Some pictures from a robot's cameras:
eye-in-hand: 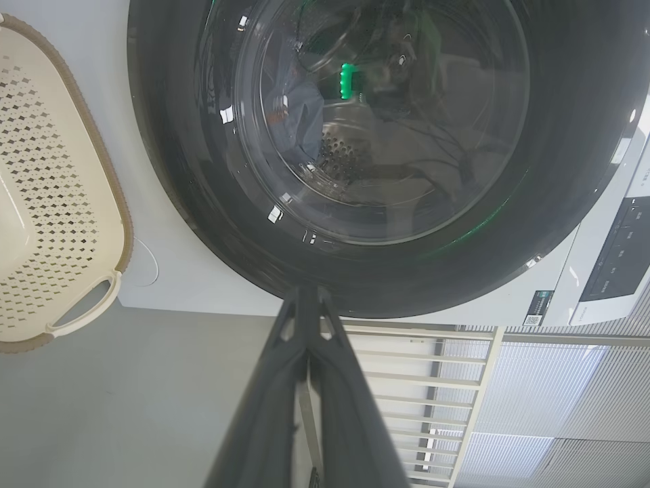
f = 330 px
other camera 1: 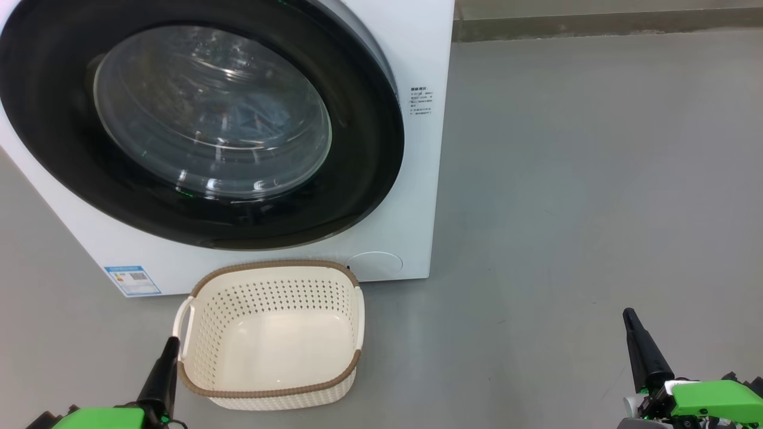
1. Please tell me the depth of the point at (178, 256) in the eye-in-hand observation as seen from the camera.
~47.6 cm
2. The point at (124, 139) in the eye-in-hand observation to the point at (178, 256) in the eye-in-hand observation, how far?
~17.2 cm
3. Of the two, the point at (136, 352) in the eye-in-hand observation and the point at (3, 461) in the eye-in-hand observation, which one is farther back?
The point at (136, 352) in the eye-in-hand observation
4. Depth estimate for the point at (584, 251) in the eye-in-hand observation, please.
~36.3 cm
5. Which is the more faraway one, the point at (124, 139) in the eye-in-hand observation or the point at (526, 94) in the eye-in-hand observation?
The point at (124, 139) in the eye-in-hand observation
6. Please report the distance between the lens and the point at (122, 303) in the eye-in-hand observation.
~55.4 cm
